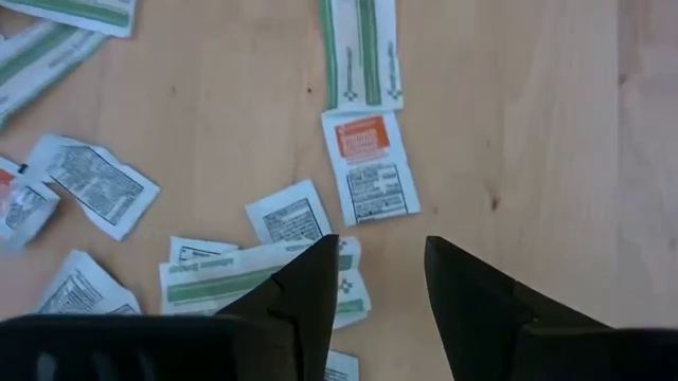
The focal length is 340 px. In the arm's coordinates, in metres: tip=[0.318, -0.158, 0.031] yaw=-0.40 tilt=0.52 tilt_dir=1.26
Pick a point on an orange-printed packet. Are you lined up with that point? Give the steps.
Orange-printed packet: pixel (375, 183)
Going straight down, the gripper lands at: (370, 252)
Offset right in the picture: about 0.002 m
Offset up in the picture: about 0.029 m
Picture right, in the arm's axes = (cos(yaw), sin(yaw)) = (cos(-0.40), sin(-0.40)) = (0.921, -0.389)
Picture up, in the arm's axes = (-sin(yaw), cos(yaw)) = (0.389, 0.921)
Move = offset right * picture right + offset up * picture up = 0.002 * (0.921, -0.389) + 0.029 * (0.389, 0.921) = (0.013, 0.026) m
Goal = tip + move = (0.318, -0.158) + (0.013, 0.026) = (0.331, -0.132) m
Distance to move = sqrt(0.013^2 + 0.026^2) = 0.029 m
Lined up (within 0.02 m)? 0.029 >= 0.02, so no
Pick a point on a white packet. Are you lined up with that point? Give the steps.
White packet: pixel (288, 216)
Going straight down, the gripper lands at: (370, 252)
Offset right in the picture: about -0.036 m
Offset up in the picture: about 0.015 m
Picture right, in the arm's axes = (cos(yaw), sin(yaw)) = (cos(-0.40), sin(-0.40)) = (0.921, -0.389)
Picture up, in the arm's axes = (-sin(yaw), cos(yaw)) = (0.389, 0.921)
Move = offset right * picture right + offset up * picture up = -0.036 * (0.921, -0.389) + 0.015 * (0.389, 0.921) = (-0.027, 0.028) m
Goal = tip + move = (0.318, -0.158) + (-0.027, 0.028) = (0.291, -0.130) m
Distance to move = sqrt((-0.027)^2 + 0.028^2) = 0.039 m
Lined up (within 0.02 m)? 0.039 >= 0.02, so no
